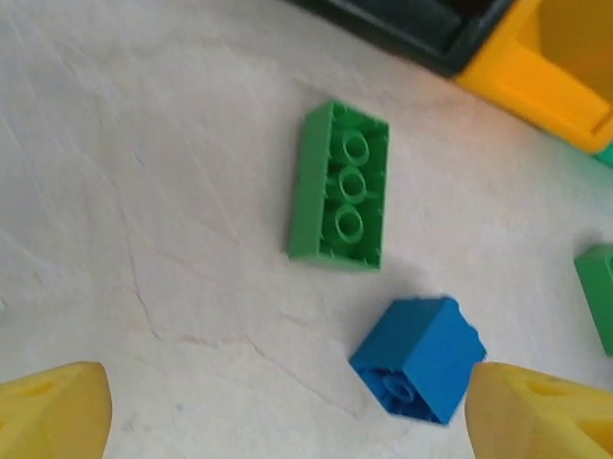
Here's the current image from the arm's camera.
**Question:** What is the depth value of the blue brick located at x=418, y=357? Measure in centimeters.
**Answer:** 19

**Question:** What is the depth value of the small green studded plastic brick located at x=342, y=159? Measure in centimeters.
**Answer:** 21

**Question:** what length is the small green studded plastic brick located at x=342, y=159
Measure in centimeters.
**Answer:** 6

